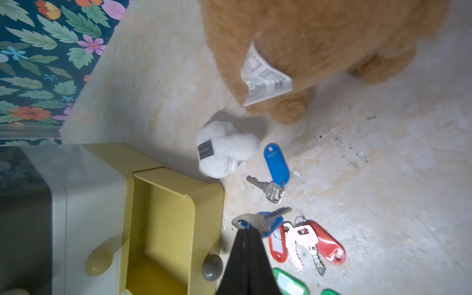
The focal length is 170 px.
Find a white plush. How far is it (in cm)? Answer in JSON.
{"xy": [235, 146], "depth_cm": 19.0}
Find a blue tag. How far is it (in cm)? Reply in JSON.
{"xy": [272, 153], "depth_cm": 20.4}
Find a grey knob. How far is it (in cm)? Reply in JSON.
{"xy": [212, 266], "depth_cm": 21.8}
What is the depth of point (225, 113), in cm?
24.0
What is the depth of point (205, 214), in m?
0.215
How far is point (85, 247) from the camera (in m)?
0.214
